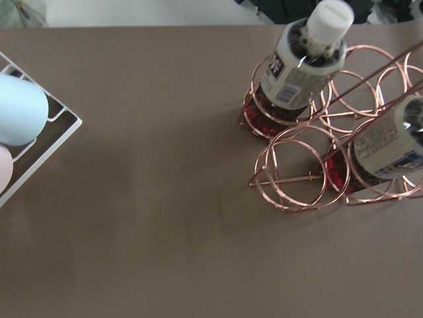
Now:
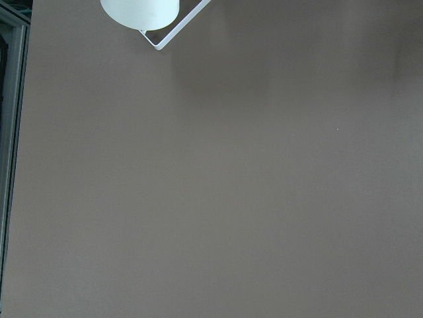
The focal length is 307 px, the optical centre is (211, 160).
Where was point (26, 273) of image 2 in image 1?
out of view
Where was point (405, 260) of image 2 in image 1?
out of view
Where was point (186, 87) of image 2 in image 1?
out of view
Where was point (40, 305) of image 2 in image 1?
out of view
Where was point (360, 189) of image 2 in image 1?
out of view
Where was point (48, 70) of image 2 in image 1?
out of view
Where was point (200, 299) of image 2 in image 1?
out of view
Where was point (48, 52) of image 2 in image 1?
out of view
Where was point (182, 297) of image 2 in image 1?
out of view
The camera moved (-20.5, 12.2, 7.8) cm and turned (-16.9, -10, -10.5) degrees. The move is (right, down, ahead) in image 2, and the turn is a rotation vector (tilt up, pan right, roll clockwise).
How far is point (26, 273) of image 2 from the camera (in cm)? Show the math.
Same point in image 1: out of view, so can't triangulate
Depth ≈ 40.2 cm
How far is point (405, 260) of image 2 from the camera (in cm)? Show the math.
Same point in image 1: out of view, so can't triangulate
Depth ≈ 35.8 cm
